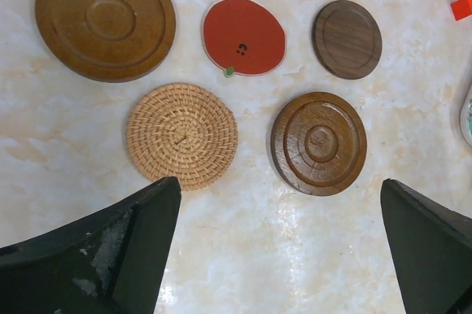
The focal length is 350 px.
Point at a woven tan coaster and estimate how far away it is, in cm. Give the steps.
Pixel: (181, 131)
Opposite edges: (129, 120), (235, 150)
Size in pixels = sqrt((235 - 129)^2 + (150 - 120)^2) = 110 px
Real size ≈ 9.8 cm
Depth = focal length * real size / size in pixels = 350 * 9.8 / 110 = 31.2 cm
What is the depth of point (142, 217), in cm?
10.9
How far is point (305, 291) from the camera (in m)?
0.36
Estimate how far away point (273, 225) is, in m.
0.35
